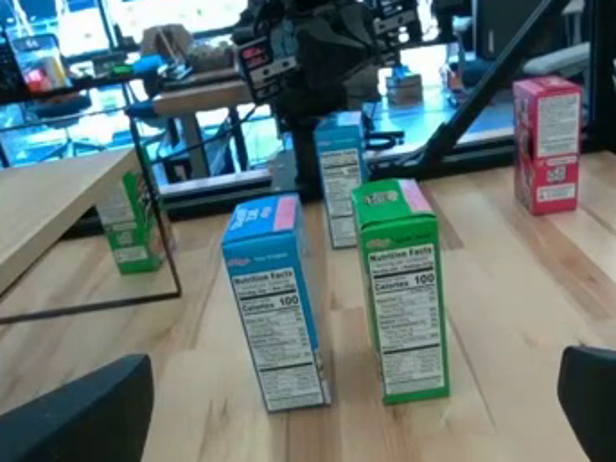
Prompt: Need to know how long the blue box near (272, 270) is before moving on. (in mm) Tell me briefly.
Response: 140 mm, roughly.

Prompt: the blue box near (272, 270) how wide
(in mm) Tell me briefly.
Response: 46 mm, roughly.

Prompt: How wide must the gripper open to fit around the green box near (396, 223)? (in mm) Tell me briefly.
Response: Looks like 44 mm.

